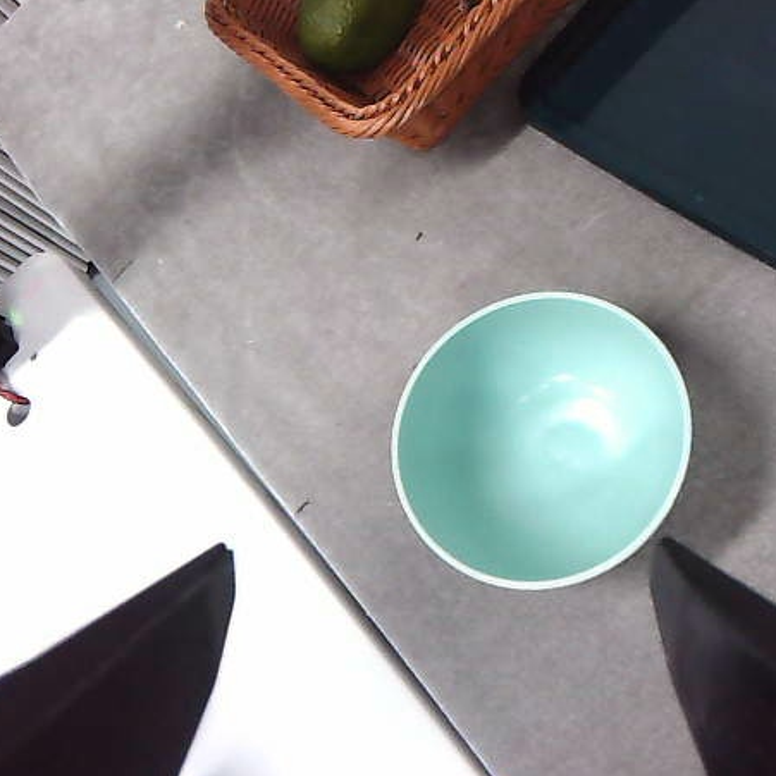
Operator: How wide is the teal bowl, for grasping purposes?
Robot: 11.7 cm.
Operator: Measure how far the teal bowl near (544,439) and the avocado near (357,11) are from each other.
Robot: 27.3 cm.
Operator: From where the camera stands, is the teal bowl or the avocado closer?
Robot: The teal bowl.
